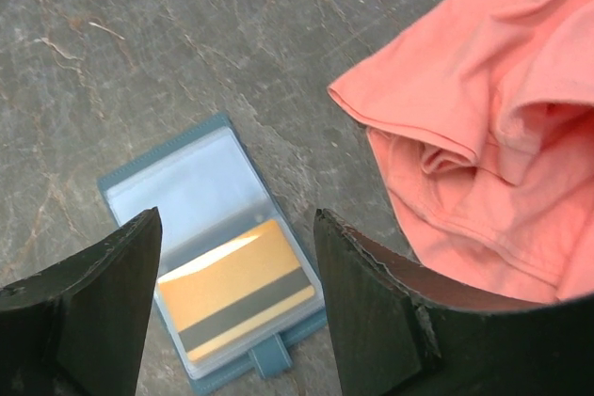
What's the fingertip-to-target distance if the target is the cloth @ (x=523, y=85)? No need to be exact. Use a full sentence. The cloth sits 18 cm from the gripper's fingertips.
How much more forward travel do the fingers need to be level with the orange-gold credit card? No need to be exact. Use a full sentence. The forward distance from the fingertips along the gripper's pointing direction to the orange-gold credit card is 2 cm.
